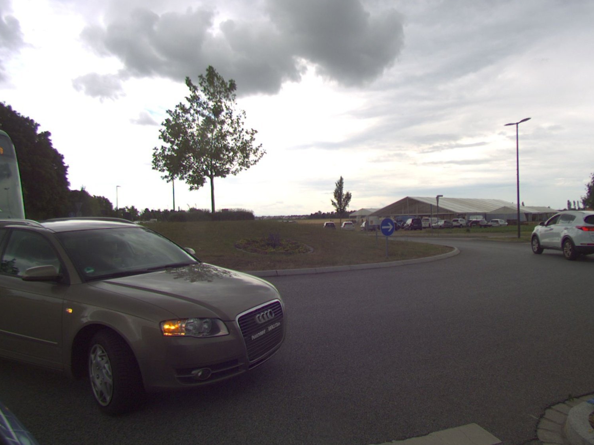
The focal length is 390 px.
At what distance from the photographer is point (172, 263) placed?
4.48m

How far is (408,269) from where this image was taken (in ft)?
33.8

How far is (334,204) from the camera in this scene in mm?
39763

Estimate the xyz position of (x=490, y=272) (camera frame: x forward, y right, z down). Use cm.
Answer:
(985, 494, 125)

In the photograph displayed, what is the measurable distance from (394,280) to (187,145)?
43.6 ft

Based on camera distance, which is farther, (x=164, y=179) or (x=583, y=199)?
(x=583, y=199)

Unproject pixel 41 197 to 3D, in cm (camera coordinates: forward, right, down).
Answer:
(4723, -2974, -290)

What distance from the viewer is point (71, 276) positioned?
5.28 metres

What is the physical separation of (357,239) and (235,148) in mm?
7609

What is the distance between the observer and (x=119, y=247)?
4.96 metres

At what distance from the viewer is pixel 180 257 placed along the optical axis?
4529mm

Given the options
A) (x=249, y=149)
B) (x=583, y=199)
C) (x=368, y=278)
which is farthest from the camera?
(x=583, y=199)

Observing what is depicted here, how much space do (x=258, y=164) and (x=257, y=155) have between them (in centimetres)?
130

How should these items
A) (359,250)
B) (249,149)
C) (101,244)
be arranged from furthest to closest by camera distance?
1. (249,149)
2. (359,250)
3. (101,244)

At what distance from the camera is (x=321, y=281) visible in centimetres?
866

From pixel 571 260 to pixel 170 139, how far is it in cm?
1863

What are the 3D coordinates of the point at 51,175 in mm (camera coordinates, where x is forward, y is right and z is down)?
(48028, -29034, -5464)

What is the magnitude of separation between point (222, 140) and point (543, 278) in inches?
571

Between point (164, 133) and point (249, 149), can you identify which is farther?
point (249, 149)

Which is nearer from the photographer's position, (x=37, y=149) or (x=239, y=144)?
(x=239, y=144)

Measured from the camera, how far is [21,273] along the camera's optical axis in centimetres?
405

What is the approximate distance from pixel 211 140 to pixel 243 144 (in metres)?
1.66

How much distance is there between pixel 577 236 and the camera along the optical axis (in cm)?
1212
